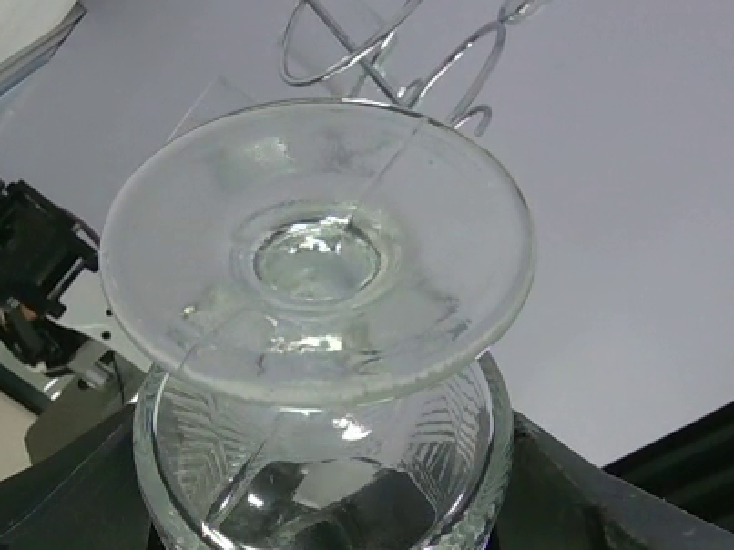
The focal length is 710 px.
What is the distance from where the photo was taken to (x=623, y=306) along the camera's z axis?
882 millimetres

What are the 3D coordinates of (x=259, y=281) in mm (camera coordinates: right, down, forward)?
(-15, 1, 96)

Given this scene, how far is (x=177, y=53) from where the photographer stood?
2.581ft

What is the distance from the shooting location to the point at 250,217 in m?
0.102

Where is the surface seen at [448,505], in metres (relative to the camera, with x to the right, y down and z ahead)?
(0.013, 0.036, 0.111)

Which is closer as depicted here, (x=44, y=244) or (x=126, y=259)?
(x=126, y=259)

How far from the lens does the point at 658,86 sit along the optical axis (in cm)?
75.8

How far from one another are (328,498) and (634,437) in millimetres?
960

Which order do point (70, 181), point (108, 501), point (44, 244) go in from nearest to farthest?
1. point (108, 501)
2. point (44, 244)
3. point (70, 181)

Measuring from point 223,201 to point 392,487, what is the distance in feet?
0.167

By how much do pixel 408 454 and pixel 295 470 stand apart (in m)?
0.018

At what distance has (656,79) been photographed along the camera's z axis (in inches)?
29.75

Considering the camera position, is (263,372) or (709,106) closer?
(263,372)

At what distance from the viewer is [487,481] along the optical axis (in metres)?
0.115

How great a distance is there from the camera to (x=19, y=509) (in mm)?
85

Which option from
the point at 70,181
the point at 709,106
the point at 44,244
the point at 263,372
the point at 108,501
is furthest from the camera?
the point at 70,181

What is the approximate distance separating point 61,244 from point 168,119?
1.107 ft

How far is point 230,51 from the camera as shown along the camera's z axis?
0.785 meters

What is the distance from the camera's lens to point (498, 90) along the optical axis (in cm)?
76.6

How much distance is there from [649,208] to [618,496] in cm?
78.3

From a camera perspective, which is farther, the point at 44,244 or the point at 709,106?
the point at 709,106

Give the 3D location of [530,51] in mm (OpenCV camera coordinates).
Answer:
(163, -222, 746)

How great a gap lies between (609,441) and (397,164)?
0.962 metres
